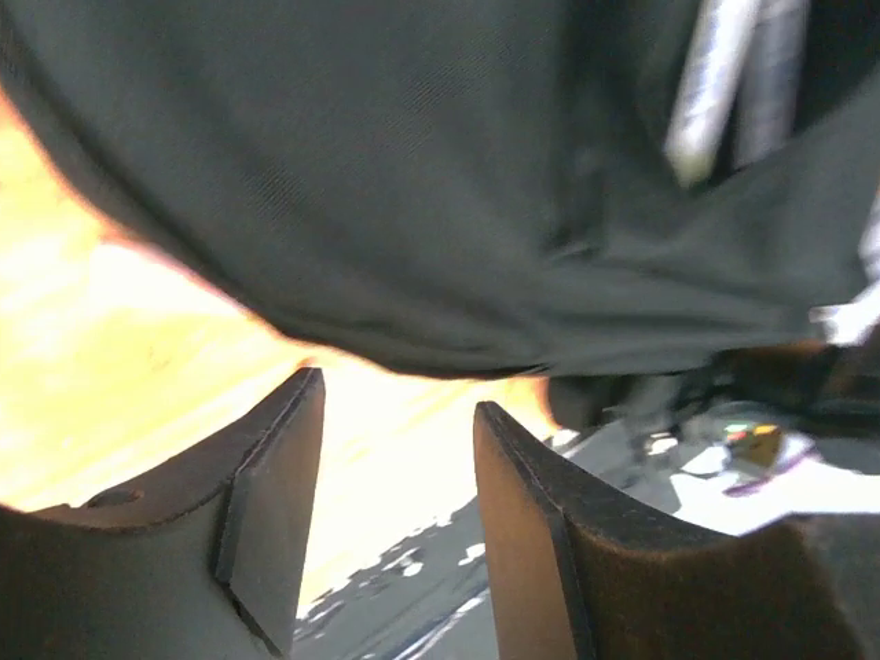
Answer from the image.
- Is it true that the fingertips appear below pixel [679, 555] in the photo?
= no
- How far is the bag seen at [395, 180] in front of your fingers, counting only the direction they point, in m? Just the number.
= 0.07
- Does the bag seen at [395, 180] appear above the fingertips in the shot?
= yes
